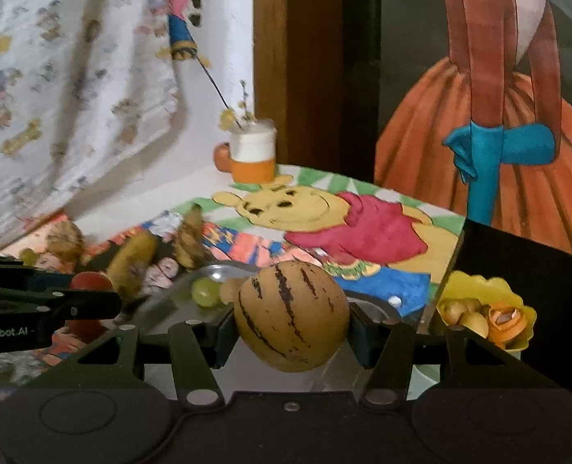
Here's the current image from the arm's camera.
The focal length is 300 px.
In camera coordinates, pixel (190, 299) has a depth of 26.5 centimeters.
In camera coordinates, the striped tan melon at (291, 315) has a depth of 11.0 centimeters.
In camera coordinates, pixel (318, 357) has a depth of 11.2 centimeters.
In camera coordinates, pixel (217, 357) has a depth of 9.5 centimeters.
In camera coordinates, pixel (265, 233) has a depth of 36.1 centimeters.
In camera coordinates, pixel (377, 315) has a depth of 22.3 centimeters.
